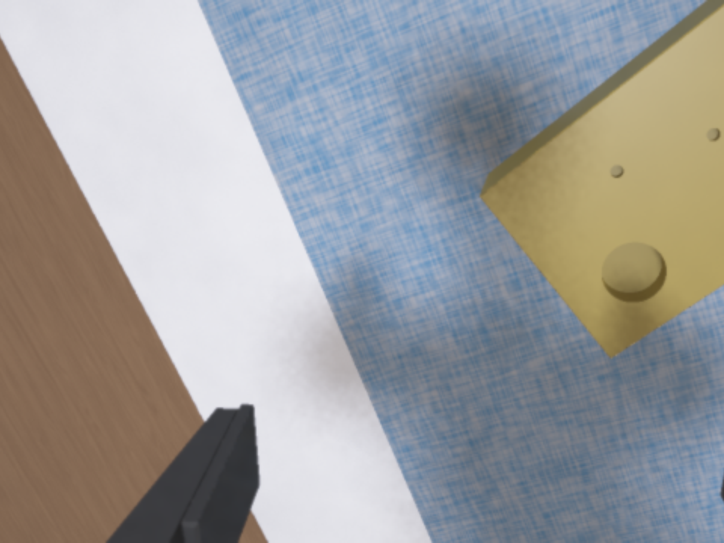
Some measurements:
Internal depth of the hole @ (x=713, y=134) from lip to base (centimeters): 0.4 cm
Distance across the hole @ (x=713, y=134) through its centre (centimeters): 0.4 cm
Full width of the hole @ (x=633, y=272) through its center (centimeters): 2.1 cm
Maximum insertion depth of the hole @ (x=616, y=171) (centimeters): 0.4 cm
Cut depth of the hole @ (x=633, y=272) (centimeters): 1.0 cm
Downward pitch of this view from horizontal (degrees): 68°
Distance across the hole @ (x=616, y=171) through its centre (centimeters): 0.4 cm
